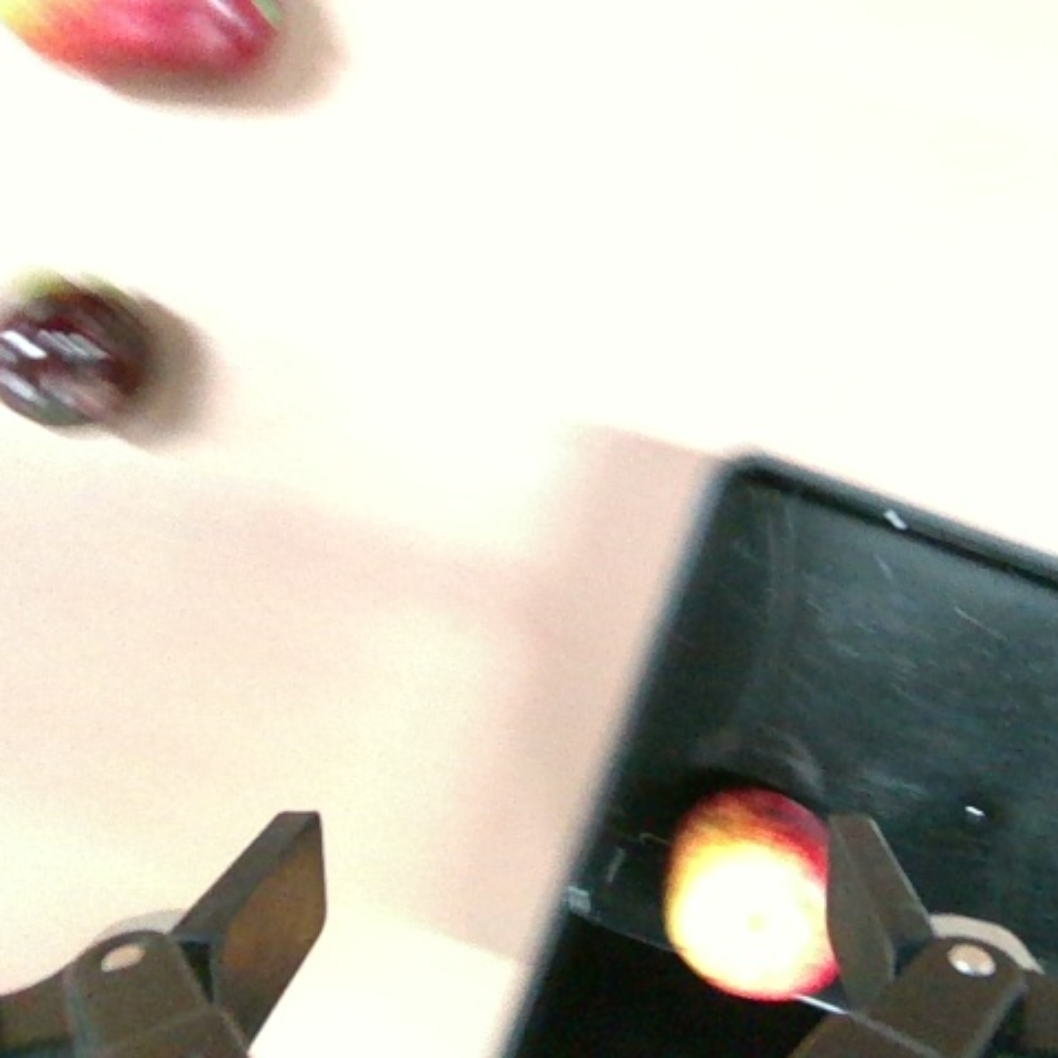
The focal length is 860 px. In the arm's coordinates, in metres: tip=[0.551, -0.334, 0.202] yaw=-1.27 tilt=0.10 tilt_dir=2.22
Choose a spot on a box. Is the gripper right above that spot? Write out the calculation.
Box: at (1017, 662)
Going straight down, the gripper lands at: (650, 623)
Offset right in the image ≈ 0.153 m
Offset up in the image ≈ -0.016 m
Image right, in the arm's axes = (cos(yaw), sin(yaw)) = (cos(-1.27), sin(-1.27)) = (0.296, -0.955)
Image up, in the arm's axes = (-sin(yaw), cos(yaw)) = (0.955, 0.296)
Move = offset right · image right + offset up · image up = 0.153 · (0.296, -0.955) + (-0.016) · (0.955, 0.296) = (0.030, -0.151) m
Goal = tip + move = (0.551, -0.334) + (0.030, -0.151) = (0.581, -0.485) m
Length of the move = √(0.030² + (-0.151)²) = 0.154 m
Lined up (within 0.02 m)? 0.154 ≥ 0.02, so no
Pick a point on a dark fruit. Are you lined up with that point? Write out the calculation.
Dark fruit: at (65, 355)
Going straight down, the gripper lands at: (650, 623)
Offset right in the image ≈ -0.222 m
Offset up in the image ≈ 0.116 m
Image right, in the arm's axes = (cos(yaw), sin(yaw)) = (cos(-1.27), sin(-1.27)) = (0.296, -0.955)
Image up, in the arm's axes = (-sin(yaw), cos(yaw)) = (0.955, 0.296)
Move = offset right · image right + offset up · image up = -0.222 · (0.296, -0.955) + 0.116 · (0.955, 0.296) = (0.045, 0.246) m
Goal = tip + move = (0.551, -0.334) + (0.045, 0.246) = (0.596, -0.088) m
Length of the move = √(0.045² + 0.246²) = 0.250 m
Lined up (within 0.02 m)? 0.250 ≥ 0.02, so no
